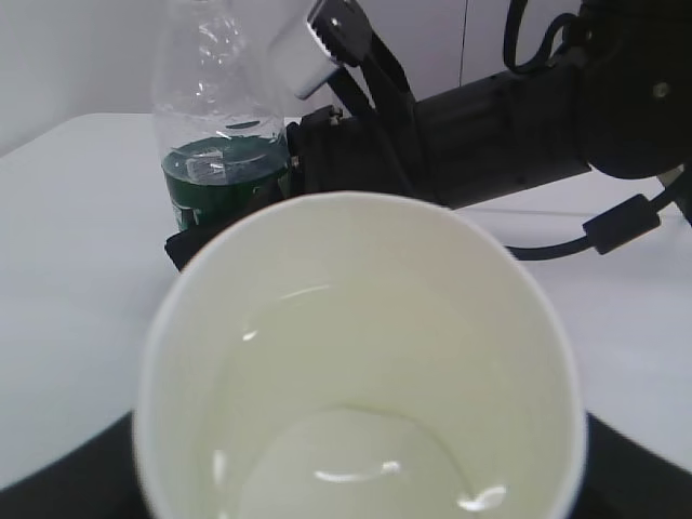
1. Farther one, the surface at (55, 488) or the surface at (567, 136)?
That's the surface at (567, 136).
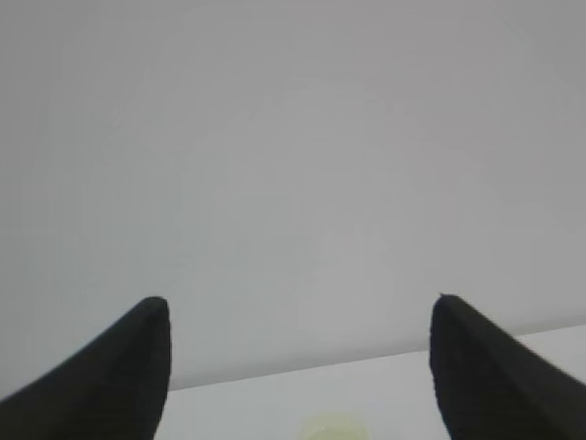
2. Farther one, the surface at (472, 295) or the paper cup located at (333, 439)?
That's the surface at (472, 295).
